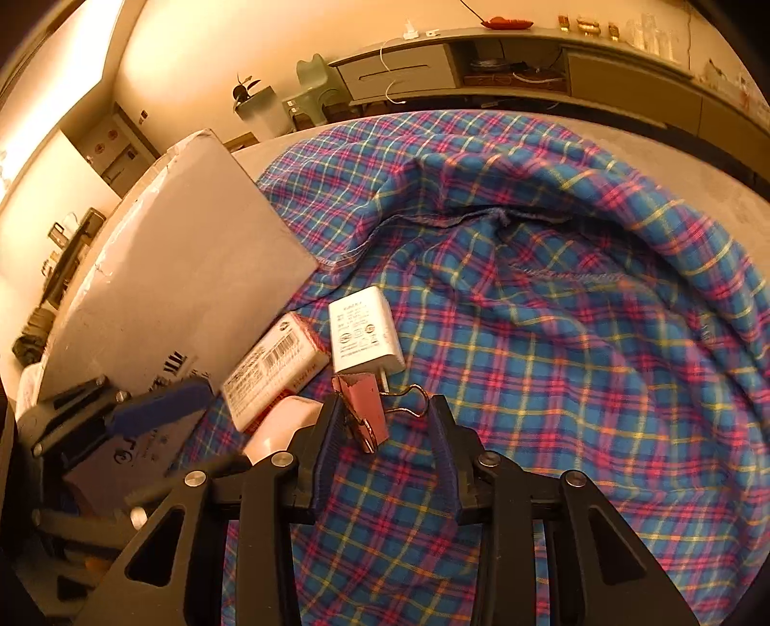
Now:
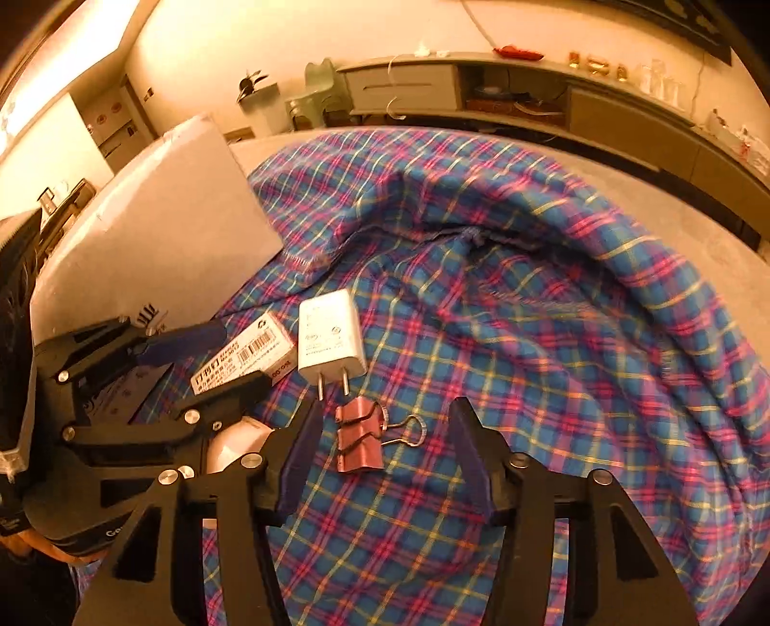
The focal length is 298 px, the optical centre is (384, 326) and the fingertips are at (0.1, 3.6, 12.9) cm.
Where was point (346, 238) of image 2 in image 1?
[369, 234]
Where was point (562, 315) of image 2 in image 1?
[599, 287]
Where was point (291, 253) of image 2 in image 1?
[313, 253]
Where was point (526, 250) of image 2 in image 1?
[553, 224]
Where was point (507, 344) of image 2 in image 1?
[547, 323]
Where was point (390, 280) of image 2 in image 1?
[418, 270]
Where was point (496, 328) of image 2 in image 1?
[534, 308]
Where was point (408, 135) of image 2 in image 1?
[414, 118]
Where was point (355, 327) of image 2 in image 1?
[389, 323]
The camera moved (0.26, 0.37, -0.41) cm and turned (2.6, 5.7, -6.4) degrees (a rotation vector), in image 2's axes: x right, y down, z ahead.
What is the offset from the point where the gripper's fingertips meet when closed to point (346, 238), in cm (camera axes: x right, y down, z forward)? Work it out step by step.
Match in image 1: (369, 234)
Lens distortion: small
Corrected for the turn = (369, 234) rotated by (-2.6, -5.7, 6.4) degrees = (349, 245)
Disparity in y = 245 − 238 = 7 px, too small to triangulate
Depth ≈ 16.2 cm
Right of the camera = (x − centre x) × depth / focal length = (346 − 384) × 16.2 / 298 = -2.1 cm
Down from the camera = (y − centre y) × depth / focal length = (238 − 326) × 16.2 / 298 = -4.8 cm
From the fingertips = (right, down, depth) − fingertips = (-2.1, -4.8, 16.2) − (0.1, 3.6, 12.9) = (-2.2, -8.4, 3.3) cm
Between the fingers? no
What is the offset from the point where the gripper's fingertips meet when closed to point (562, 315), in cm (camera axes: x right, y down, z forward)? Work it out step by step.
Match in image 1: (599, 287)
Lens distortion: too large to triangulate
Depth ≈ 12.2 cm
Right of the camera ≈ 8.4 cm
Down from the camera ≈ -0.5 cm
From the fingertips = (right, down, depth) − fingertips = (8.4, -0.5, 12.2) − (0.1, 3.6, 12.9) = (8.3, -4.1, -0.7) cm
Between the fingers? no
